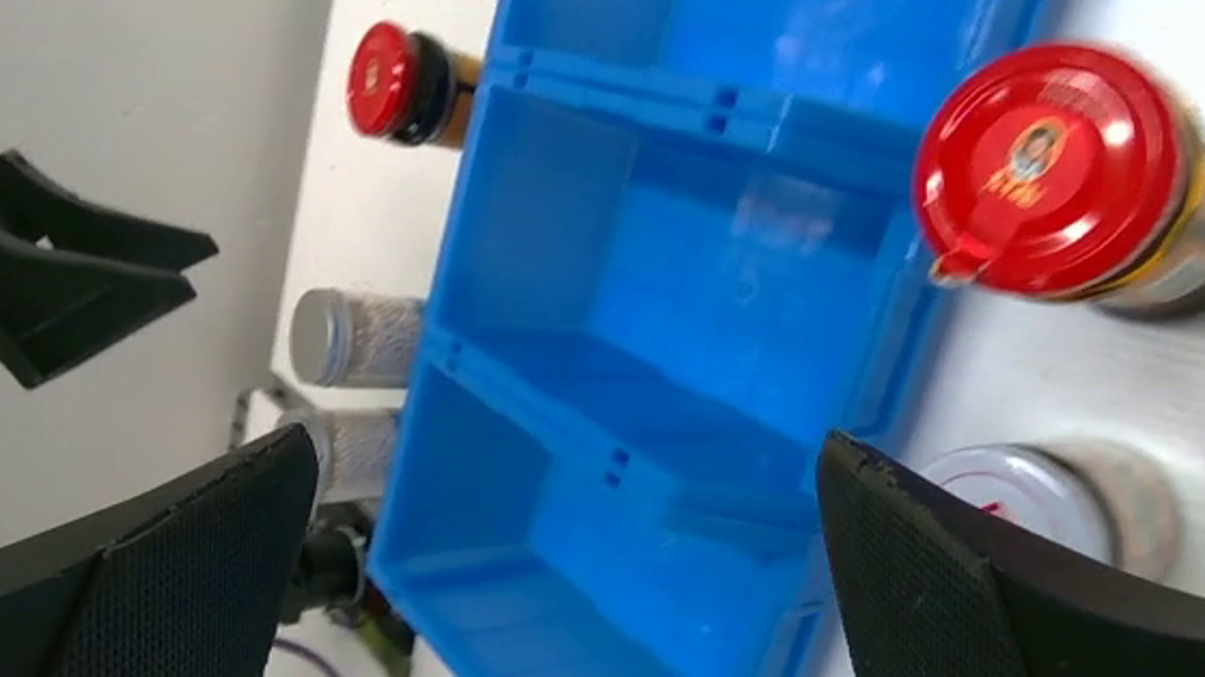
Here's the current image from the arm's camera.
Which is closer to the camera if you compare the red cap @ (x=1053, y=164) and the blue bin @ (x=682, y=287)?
Between the blue bin @ (x=682, y=287) and the red cap @ (x=1053, y=164), the nearer to the camera turns out to be the red cap.

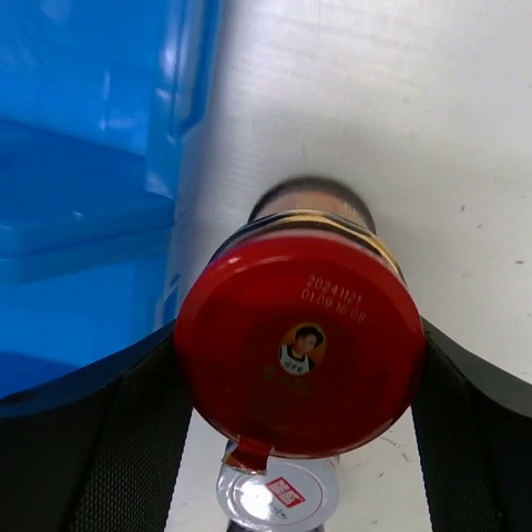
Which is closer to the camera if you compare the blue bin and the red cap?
Between the red cap and the blue bin, the nearer to the camera turns out to be the red cap.

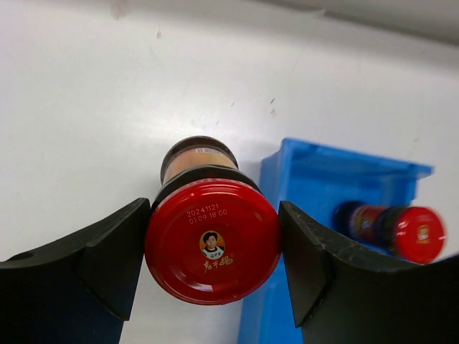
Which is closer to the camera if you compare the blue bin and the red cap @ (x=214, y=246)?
Between the red cap @ (x=214, y=246) and the blue bin, the nearer to the camera turns out to be the red cap.

